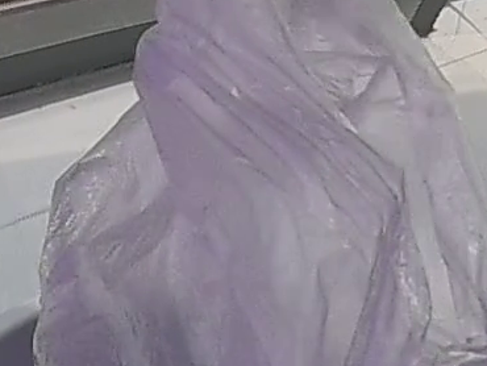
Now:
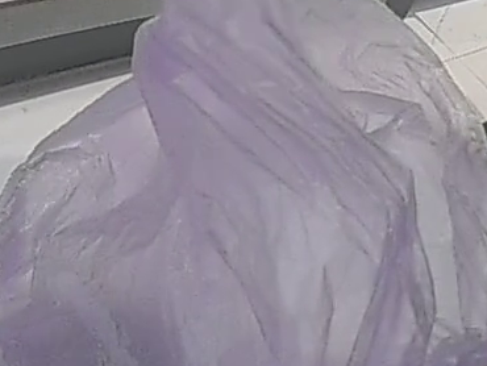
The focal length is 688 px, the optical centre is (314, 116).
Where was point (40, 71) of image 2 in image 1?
[87, 68]
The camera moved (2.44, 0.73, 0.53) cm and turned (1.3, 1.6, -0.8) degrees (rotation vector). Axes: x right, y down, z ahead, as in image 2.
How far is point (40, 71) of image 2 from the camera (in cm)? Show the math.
Match in image 1: (87, 68)
Lens distortion: too large to triangulate
Depth ≈ 66.5 cm
